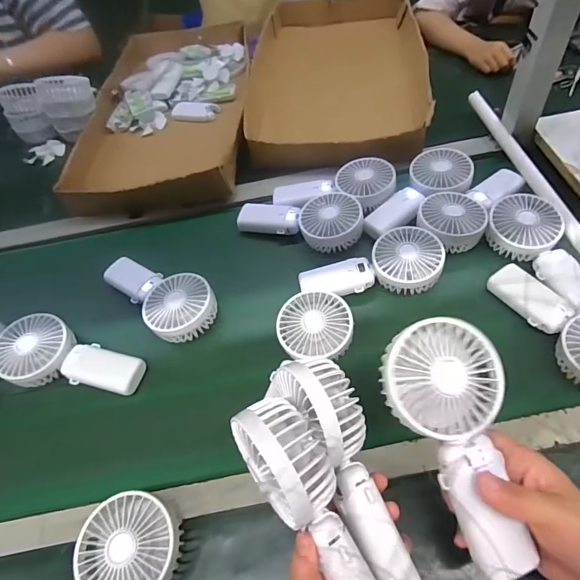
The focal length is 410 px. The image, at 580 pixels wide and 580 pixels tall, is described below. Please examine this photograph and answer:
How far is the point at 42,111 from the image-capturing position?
2.536 ft

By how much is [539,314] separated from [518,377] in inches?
3.21

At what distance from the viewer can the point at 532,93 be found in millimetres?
559

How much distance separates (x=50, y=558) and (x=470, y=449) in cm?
39.4

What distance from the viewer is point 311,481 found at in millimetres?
273

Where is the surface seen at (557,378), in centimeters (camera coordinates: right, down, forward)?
(28.5, 9.4, 42.8)

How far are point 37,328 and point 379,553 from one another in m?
0.462

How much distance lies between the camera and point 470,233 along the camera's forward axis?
1.692 ft

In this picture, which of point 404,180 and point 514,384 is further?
point 404,180

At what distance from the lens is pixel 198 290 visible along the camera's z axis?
524mm

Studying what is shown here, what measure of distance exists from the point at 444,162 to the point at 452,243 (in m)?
0.135

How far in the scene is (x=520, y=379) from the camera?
433mm

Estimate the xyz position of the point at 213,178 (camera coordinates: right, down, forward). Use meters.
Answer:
(-0.113, -0.165, 0.618)

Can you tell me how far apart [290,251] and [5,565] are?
1.491 feet

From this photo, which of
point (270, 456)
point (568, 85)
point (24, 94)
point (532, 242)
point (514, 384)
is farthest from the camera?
point (24, 94)

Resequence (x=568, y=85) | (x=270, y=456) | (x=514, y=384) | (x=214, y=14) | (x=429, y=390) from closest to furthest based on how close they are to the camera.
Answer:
(x=270, y=456) < (x=429, y=390) < (x=514, y=384) < (x=568, y=85) < (x=214, y=14)

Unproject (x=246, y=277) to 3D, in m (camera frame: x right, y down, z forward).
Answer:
(-0.059, -0.017, 0.582)

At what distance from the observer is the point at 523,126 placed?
0.593 metres

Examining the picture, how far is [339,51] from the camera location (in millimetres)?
845

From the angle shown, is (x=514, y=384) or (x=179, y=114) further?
(x=179, y=114)

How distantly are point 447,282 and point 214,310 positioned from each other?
29.9 cm

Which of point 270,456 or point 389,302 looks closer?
point 270,456

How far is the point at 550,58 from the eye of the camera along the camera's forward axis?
0.520m
